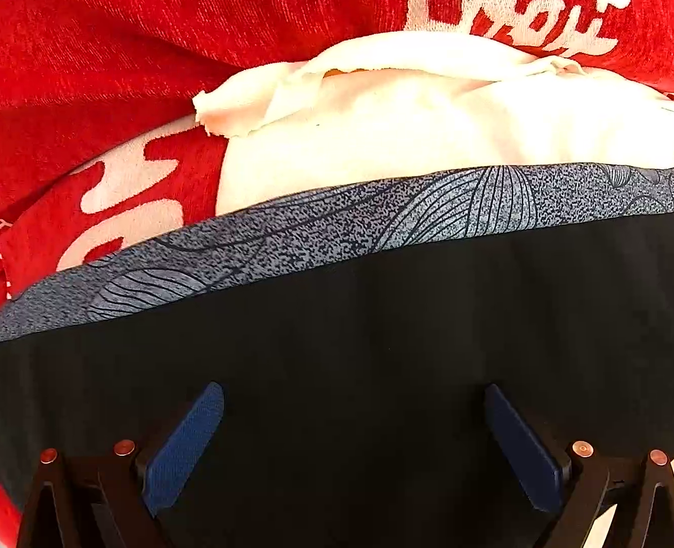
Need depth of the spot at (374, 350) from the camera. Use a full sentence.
Seen from the camera, the spot at (374, 350) lies at a depth of 11.9 centimetres.

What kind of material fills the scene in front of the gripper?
Several overlapping pieces of fabric fill the scene.

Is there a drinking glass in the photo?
No, there isn't.

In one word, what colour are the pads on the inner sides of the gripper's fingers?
Blue

